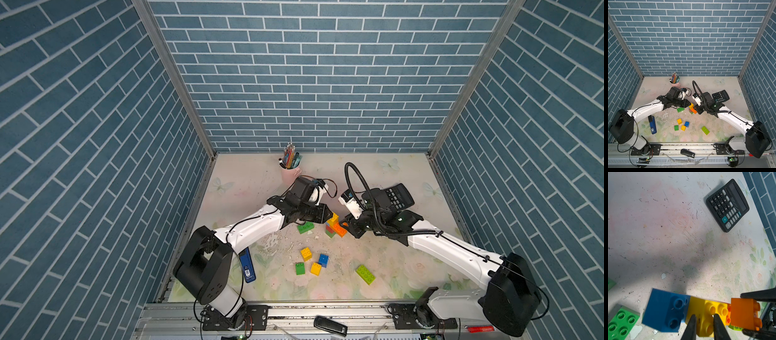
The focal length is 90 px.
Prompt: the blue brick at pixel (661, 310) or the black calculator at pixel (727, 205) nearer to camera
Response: The blue brick.

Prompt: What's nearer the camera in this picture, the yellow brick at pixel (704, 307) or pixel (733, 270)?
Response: The yellow brick at pixel (704, 307).

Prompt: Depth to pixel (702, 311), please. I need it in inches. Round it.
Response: 3 inches.

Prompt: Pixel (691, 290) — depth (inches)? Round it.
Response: 9 inches.

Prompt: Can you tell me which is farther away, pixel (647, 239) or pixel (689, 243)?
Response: Pixel (689, 243).

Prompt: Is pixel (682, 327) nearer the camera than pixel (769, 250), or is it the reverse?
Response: Pixel (682, 327).

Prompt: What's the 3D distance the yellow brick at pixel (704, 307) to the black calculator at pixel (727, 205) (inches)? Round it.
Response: 13 inches.

